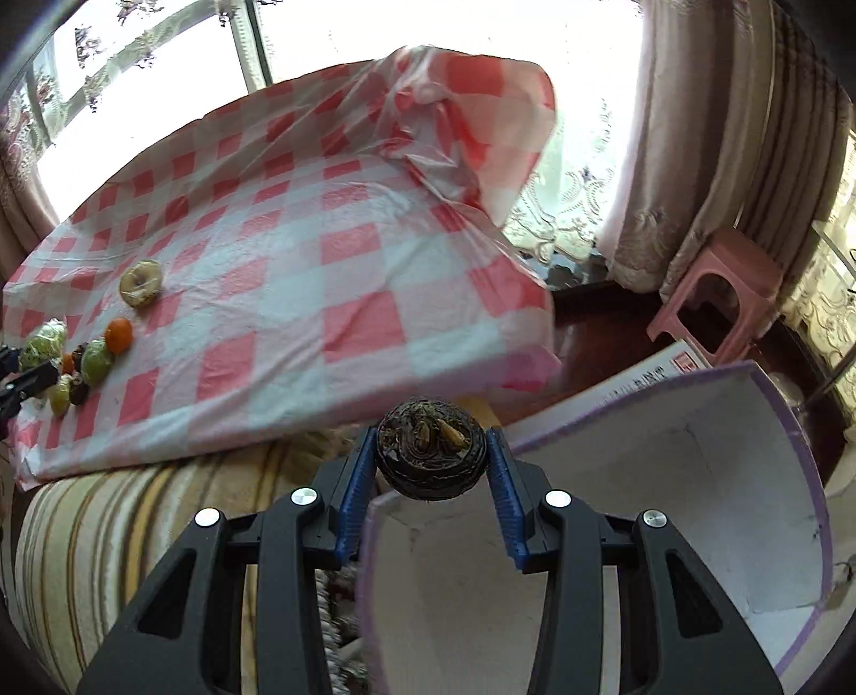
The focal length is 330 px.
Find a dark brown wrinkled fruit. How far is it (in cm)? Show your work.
Location: (430, 454)
Edges: (431, 400), (431, 501)
Apparent span = 501 − 400 = 101 px
Actual span ≈ 3.5 cm
Depth = focal length × actual span / apparent span = 330 × 3.5 / 101 = 11.4 cm
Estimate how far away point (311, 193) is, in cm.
38.1
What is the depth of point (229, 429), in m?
0.185
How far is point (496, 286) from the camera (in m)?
0.233
